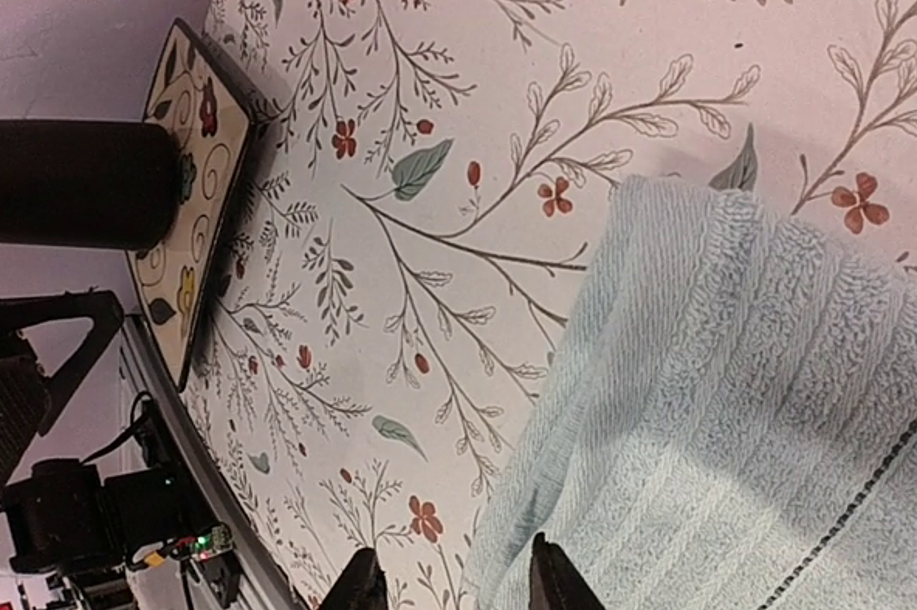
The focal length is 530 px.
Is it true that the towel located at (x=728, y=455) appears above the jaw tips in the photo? Yes.
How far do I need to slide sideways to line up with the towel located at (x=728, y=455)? Right 2.5 inches.
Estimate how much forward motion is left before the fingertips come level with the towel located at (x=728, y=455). Around 0.8 inches.
